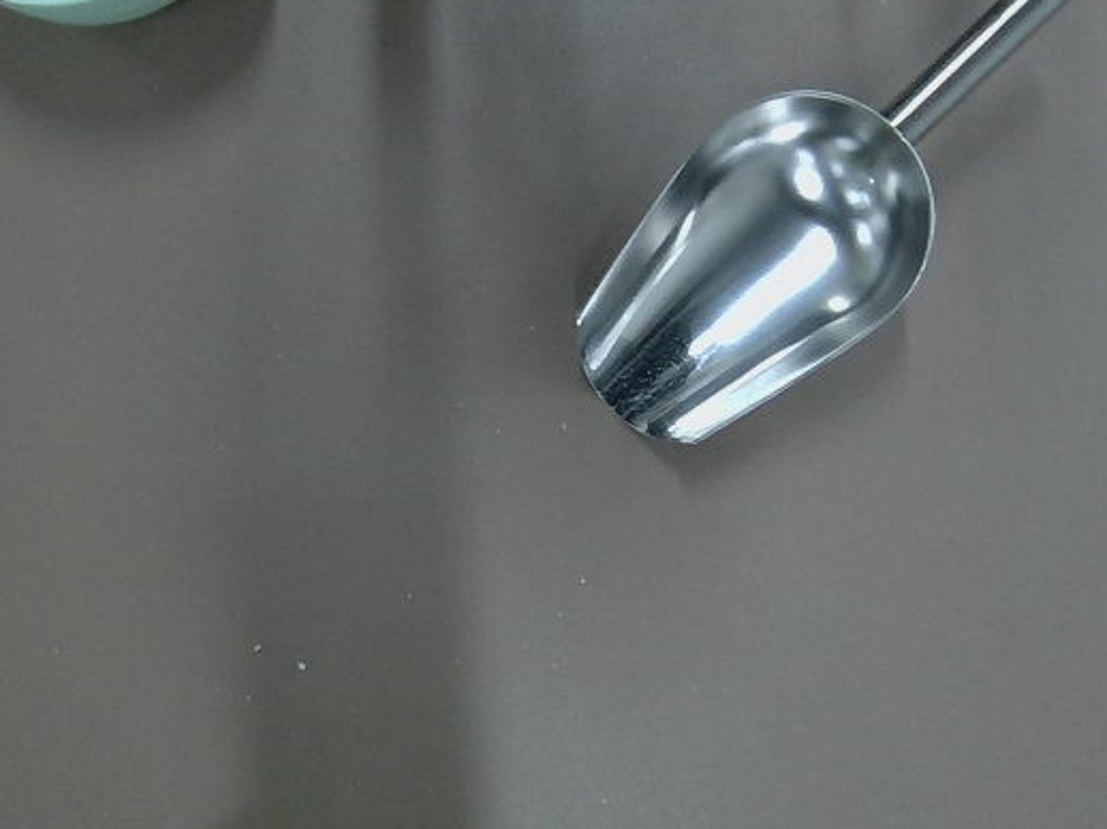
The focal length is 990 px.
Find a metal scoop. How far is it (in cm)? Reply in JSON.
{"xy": [778, 248], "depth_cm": 38.2}
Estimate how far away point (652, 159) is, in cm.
41.1
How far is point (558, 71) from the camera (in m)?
0.415
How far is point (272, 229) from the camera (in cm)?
41.2
